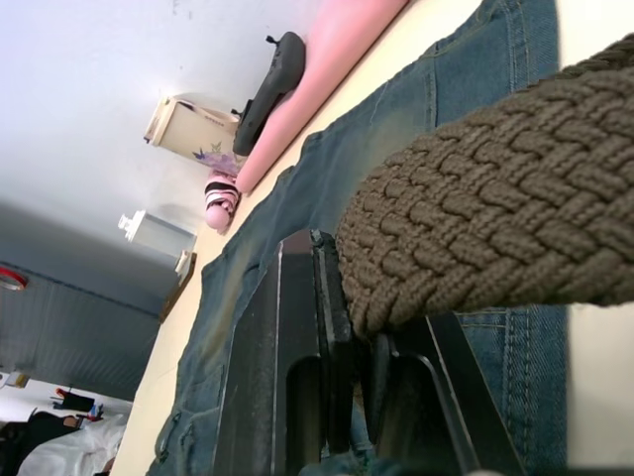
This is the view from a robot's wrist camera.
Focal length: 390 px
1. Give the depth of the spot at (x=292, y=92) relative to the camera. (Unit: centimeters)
From the viewpoint of this photo, the spot at (x=292, y=92) is 52.9 cm away.
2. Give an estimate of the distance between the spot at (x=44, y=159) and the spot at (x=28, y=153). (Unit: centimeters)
The estimated distance from the spot at (x=28, y=153) to the spot at (x=44, y=159) is 3.2 cm.
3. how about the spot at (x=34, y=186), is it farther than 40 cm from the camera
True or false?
True.
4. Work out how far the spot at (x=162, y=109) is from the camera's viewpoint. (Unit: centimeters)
The spot at (x=162, y=109) is at a depth of 66.1 cm.
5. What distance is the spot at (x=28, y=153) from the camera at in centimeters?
By my estimate, the spot at (x=28, y=153) is 82.4 cm from the camera.
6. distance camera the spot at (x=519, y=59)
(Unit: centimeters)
The estimated depth of the spot at (x=519, y=59) from the camera is 20.1 cm.
